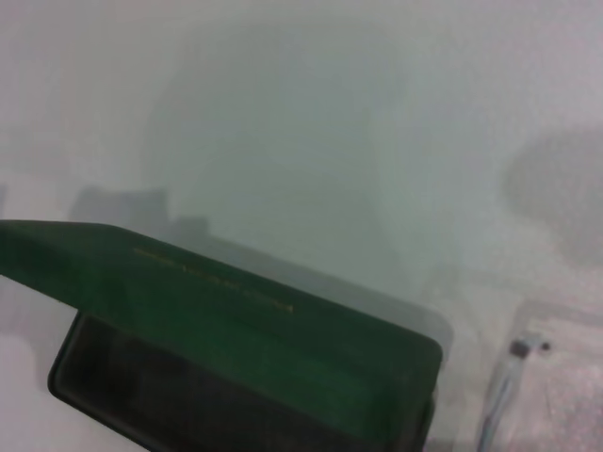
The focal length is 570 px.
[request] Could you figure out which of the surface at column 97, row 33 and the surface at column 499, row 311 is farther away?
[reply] the surface at column 97, row 33
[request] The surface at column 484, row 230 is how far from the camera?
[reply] approximately 232 mm
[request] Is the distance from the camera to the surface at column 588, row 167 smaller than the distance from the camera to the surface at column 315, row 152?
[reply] yes
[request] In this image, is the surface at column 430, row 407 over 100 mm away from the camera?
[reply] yes
